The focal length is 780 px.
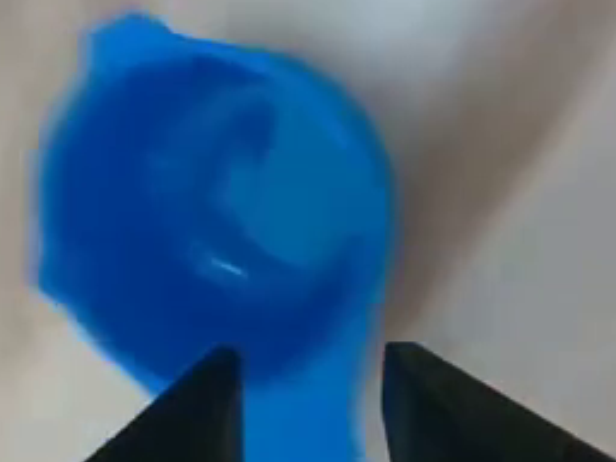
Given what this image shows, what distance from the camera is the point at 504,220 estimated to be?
0.648 ft

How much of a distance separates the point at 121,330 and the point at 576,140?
0.116 m

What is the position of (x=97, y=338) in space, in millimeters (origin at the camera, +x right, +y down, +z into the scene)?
(-51, 26, 182)

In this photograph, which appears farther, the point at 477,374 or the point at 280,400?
the point at 477,374

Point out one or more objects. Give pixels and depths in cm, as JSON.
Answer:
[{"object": "blue cup", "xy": [220, 237], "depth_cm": 21.0}]

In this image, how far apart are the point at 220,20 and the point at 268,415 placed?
0.102 m

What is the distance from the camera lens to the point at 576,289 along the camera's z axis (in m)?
0.197

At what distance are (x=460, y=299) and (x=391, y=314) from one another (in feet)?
0.062

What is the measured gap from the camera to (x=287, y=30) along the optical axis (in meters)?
0.200

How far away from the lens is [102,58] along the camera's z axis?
0.164m

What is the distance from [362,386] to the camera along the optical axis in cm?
22.0

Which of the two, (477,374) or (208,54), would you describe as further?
(477,374)

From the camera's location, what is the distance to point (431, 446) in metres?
0.085

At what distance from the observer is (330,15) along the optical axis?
0.643ft

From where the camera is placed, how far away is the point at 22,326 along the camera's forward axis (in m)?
0.248

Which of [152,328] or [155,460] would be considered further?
[152,328]

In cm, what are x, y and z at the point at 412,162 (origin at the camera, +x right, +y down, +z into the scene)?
(2.6, -1.7, 20.0)
